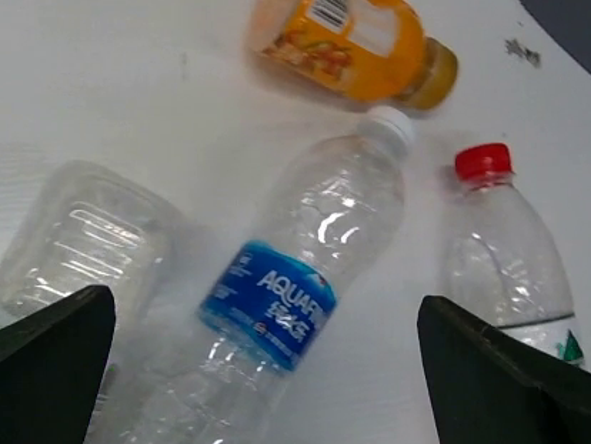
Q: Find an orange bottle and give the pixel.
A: (351, 27)
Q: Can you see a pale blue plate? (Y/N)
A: N.
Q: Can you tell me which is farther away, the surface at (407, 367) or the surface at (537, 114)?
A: The surface at (537, 114).
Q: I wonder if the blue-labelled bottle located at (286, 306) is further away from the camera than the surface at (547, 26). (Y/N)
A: N.
